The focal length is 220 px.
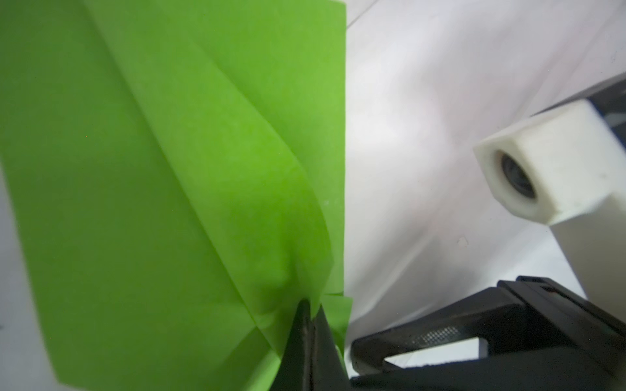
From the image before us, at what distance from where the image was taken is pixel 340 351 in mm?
111

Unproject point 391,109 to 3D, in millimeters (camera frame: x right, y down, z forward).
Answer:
(36, -34, 98)

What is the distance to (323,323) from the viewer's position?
78 mm

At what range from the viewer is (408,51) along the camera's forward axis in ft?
0.317

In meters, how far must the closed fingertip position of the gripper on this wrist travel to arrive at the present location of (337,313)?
0.019

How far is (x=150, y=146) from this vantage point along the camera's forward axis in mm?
66

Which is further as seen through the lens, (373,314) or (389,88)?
(373,314)

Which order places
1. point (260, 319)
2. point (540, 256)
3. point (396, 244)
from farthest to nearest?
point (540, 256) > point (396, 244) > point (260, 319)

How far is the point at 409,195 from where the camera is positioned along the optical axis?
11.1 centimetres

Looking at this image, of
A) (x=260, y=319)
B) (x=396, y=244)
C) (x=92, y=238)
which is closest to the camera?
(x=92, y=238)

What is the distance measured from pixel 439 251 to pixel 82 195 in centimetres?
15.8

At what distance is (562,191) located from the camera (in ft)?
0.223

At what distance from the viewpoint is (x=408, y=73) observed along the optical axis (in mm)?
98

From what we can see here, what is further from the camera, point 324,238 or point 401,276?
point 401,276

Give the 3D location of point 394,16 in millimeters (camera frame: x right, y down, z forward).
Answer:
(35, -68, 91)

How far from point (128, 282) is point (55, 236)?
22mm

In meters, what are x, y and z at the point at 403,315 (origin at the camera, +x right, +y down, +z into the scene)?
(0.054, 0.067, 0.126)

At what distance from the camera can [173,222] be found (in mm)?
72

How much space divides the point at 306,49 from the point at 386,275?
0.344ft

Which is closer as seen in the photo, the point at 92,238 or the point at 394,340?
the point at 92,238

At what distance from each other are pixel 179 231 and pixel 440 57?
5.19 inches

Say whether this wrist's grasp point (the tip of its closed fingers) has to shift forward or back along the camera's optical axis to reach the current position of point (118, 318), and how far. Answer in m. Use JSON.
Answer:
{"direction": "back", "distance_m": 0.024}

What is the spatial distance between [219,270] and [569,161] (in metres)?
0.115

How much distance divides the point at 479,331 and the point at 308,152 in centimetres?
10.9

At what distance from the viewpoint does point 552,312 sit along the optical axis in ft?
0.303

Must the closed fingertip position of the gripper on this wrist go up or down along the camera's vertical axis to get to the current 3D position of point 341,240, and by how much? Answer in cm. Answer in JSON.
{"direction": "up", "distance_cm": 3.0}

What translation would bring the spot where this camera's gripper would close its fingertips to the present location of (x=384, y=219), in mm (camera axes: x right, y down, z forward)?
(38, -37, 14)
